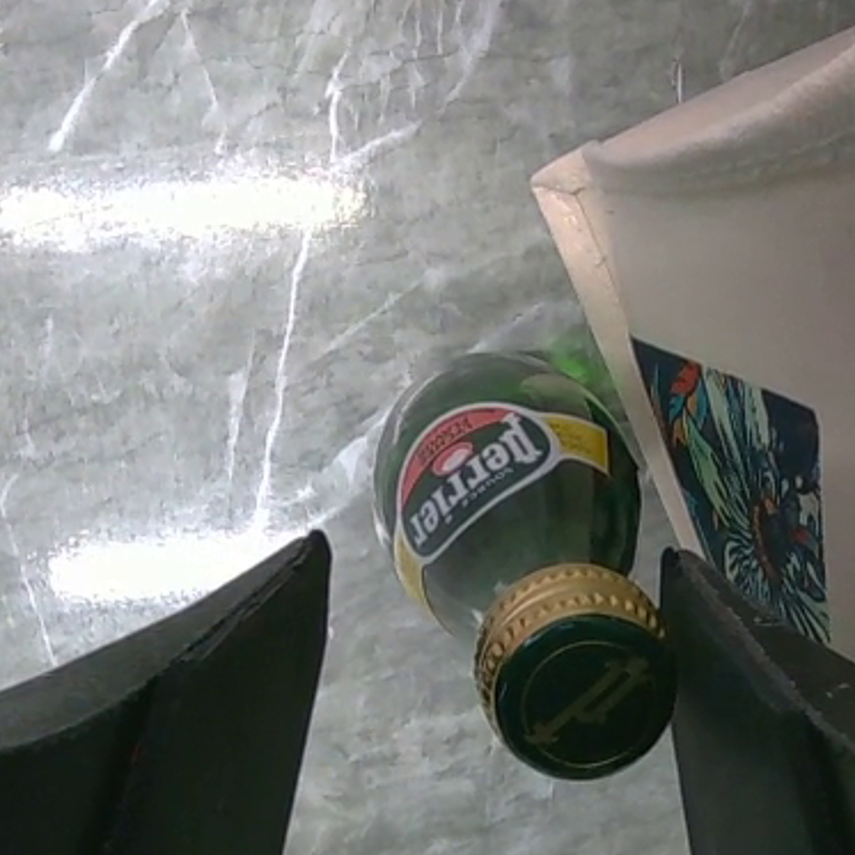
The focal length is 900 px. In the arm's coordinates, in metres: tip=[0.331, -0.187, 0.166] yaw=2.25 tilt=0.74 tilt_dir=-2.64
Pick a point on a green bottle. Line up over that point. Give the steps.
Green bottle: pixel (503, 468)
Where the gripper would land: (493, 563)
Error right in the image ~ 0.004 m
Error up in the image ~ 0.012 m
Image right, in the arm's axes = (cos(yaw), sin(yaw)) = (cos(2.25), sin(2.25)) = (-0.628, 0.778)
Image up, in the arm's axes = (-sin(yaw), cos(yaw)) = (-0.778, -0.628)
Move = error right * image right + error up * image up = 0.004 * (-0.628, 0.778) + 0.012 * (-0.778, -0.628) = (-0.012, -0.004) m
Goal = tip + move = (0.331, -0.187) + (-0.012, -0.004) = (0.319, -0.191) m
Length of the move = sqrt((-0.012)**2 + (-0.004)**2) = 0.013 m
Lined up before moving (within 0.02 m)? 0.013 < 0.02, so yes
